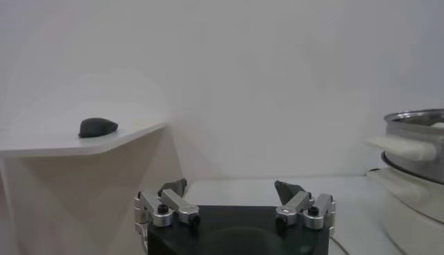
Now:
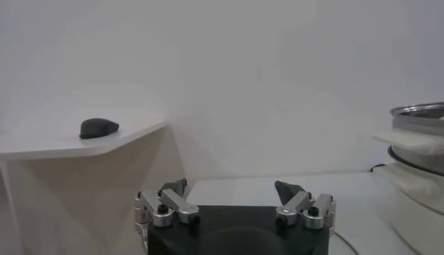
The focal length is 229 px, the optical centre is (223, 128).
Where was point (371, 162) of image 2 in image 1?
[366, 166]
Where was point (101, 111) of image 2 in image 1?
[101, 111]
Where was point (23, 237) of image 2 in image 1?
[19, 234]
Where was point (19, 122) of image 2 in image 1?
[18, 119]
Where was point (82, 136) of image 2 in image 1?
[81, 135]
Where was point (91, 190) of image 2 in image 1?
[89, 188]
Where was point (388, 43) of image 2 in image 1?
[385, 49]
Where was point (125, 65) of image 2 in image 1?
[125, 65]
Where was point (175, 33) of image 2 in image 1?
[175, 35]
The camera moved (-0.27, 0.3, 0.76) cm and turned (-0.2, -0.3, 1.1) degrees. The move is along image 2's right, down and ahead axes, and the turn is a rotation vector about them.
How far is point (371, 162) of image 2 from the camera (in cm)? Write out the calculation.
Match in image 1: (366, 166)
Lens distortion: small
With the camera's turn undone = (366, 166) rotated by (0.2, 0.3, -1.1) degrees = (368, 163)
Shift in x = 368 - 371 = -3 px, too small to triangulate
Estimated depth: about 69.5 cm
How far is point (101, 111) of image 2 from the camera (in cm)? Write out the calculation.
Match in image 1: (101, 111)
Lens distortion: small
With the camera's turn undone = (101, 111) rotated by (0.2, 0.3, -1.1) degrees = (102, 113)
Shift in y = 113 - 111 = 2 px, too small to triangulate
Estimated depth: about 74.2 cm
